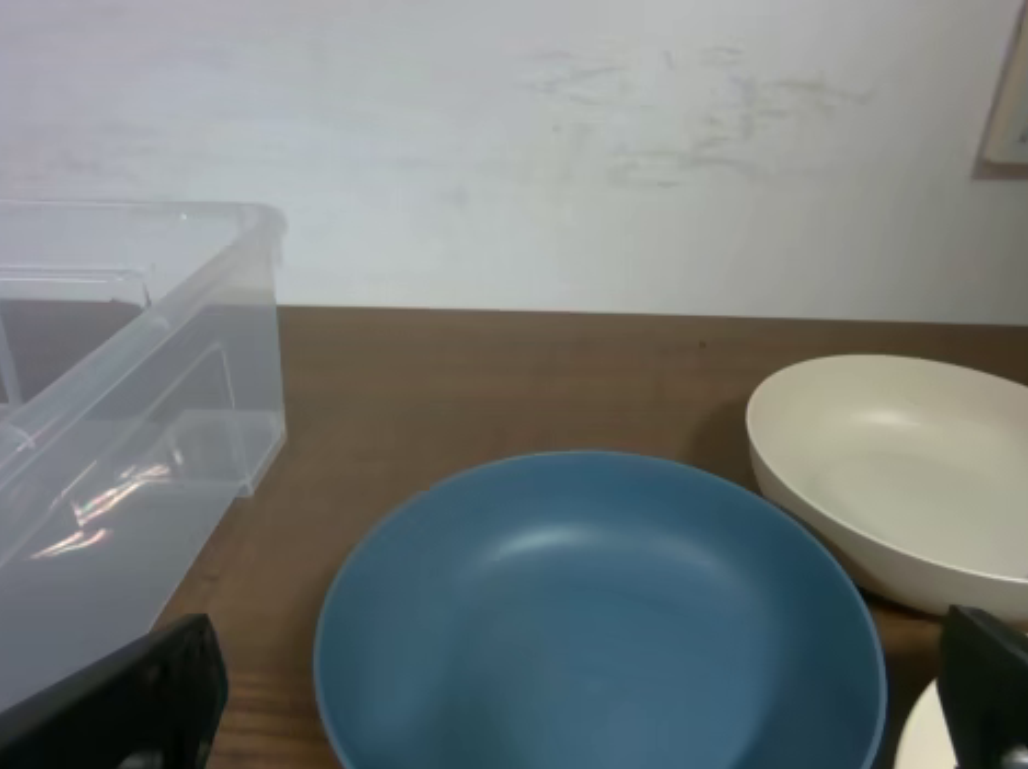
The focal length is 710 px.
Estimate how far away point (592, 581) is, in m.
0.341
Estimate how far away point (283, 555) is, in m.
0.352
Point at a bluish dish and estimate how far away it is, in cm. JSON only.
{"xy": [597, 632], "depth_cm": 31.5}
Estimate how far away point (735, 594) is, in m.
0.320
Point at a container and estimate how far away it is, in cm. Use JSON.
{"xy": [75, 391], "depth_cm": 22.5}
